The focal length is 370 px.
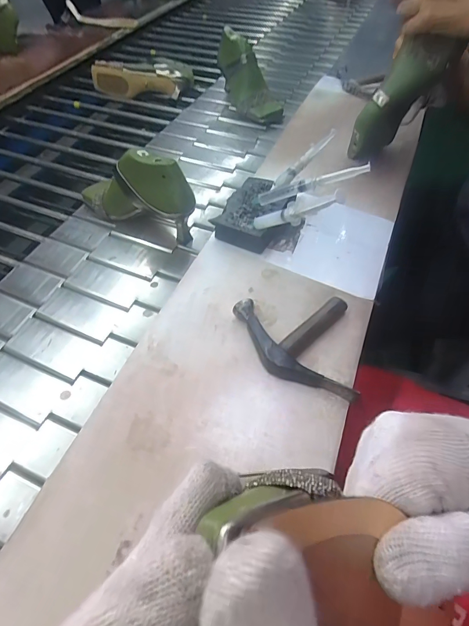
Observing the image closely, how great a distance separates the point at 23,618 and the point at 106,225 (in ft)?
1.807

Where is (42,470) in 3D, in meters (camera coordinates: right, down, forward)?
(-0.215, 0.176, 0.409)

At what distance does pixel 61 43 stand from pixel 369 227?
1.187 m

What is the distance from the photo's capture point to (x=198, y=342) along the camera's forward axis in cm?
44.1

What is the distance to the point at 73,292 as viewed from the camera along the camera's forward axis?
1.864 feet

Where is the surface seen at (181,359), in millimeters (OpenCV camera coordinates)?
(-62, 54, 427)

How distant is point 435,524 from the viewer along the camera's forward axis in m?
0.152

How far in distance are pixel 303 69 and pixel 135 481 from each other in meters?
1.157

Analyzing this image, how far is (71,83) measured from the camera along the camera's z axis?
41.18 inches

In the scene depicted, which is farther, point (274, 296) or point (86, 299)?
point (86, 299)

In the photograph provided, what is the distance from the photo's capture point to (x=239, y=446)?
37.1 cm

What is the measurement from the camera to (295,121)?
747 millimetres

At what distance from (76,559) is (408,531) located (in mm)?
288

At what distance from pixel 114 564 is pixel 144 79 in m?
1.032

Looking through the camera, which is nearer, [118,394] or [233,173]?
[118,394]

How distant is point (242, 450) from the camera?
367 millimetres

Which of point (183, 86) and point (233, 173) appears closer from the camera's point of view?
point (233, 173)

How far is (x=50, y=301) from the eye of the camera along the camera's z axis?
55.8 cm

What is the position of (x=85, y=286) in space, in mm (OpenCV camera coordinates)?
(-233, -41, 572)

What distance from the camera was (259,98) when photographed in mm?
883

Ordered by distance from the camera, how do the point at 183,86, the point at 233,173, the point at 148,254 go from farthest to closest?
the point at 183,86 → the point at 233,173 → the point at 148,254

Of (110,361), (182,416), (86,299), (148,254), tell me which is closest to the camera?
(182,416)

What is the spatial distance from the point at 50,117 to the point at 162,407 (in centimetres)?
92.0
